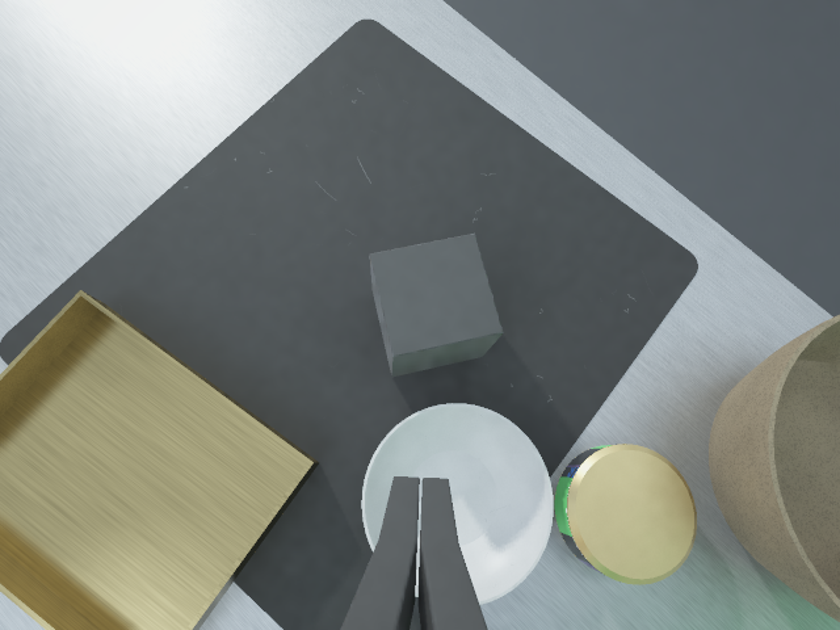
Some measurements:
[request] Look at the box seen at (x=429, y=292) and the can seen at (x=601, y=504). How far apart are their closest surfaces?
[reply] 3.8 inches
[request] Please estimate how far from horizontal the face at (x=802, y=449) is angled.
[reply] 0 deg
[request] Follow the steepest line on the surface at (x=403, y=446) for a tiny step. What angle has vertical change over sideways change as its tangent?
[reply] 40 deg
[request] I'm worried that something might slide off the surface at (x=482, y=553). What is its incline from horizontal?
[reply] 32 deg
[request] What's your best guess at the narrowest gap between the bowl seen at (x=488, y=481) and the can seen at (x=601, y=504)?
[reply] 0.4 inches
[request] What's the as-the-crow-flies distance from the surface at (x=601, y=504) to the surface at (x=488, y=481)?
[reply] 2.9 inches
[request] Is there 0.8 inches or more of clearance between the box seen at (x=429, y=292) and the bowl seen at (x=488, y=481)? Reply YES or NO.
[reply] YES
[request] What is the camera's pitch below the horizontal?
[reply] 74 deg
